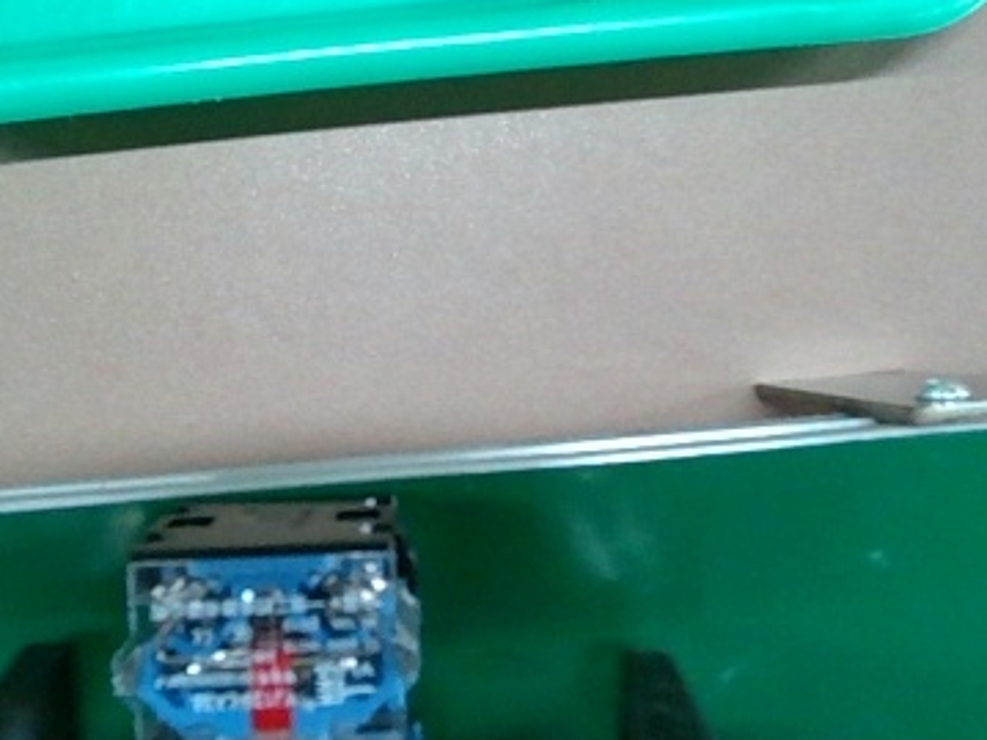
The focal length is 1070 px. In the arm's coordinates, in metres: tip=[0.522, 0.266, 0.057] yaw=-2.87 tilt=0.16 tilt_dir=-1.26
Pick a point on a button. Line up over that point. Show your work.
Button: pixel (270, 697)
Where the gripper would land: (357, 689)
Gap right in the image ≈ -0.007 m
Gap up in the image ≈ 0.011 m
Image right, in the arm's axes = (cos(yaw), sin(yaw)) = (cos(-2.87), sin(-2.87)) = (-0.963, -0.268)
Image up, in the arm's axes = (-sin(yaw), cos(yaw)) = (0.268, -0.963)
Move = gap right * image right + gap up * image up = -0.007 * (-0.963, -0.268) + 0.011 * (0.268, -0.963) = (0.010, -0.009) m
Goal = tip + move = (0.522, 0.266) + (0.010, -0.009) = (0.532, 0.257) m
Length of the move = sqrt(0.010^2 + (-0.009)^2) = 0.013 m
Lined up to begin with (within 0.02 m)? 0.013 < 0.02, so yes
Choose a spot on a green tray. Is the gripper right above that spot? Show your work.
Green tray: pixel (367, 53)
Where the gripper would land: (357, 689)
Gap right in the image ≈ 0.001 m
Gap up in the image ≈ 0.109 m
Image right, in the arm's axes = (cos(yaw), sin(yaw)) = (cos(-2.87), sin(-2.87)) = (-0.963, -0.268)
Image up, in the arm's axes = (-sin(yaw), cos(yaw)) = (0.268, -0.963)
Move = gap right * image right + gap up * image up = 0.001 * (-0.963, -0.268) + 0.109 * (0.268, -0.963) = (0.028, -0.105) m
Goal = tip + move = (0.522, 0.266) + (0.028, -0.105) = (0.550, 0.161) m
Length of the move = sqrt(0.028^2 + (-0.105)^2) = 0.109 m
Lined up (within 0.02 m)? 0.109 >= 0.02, so no
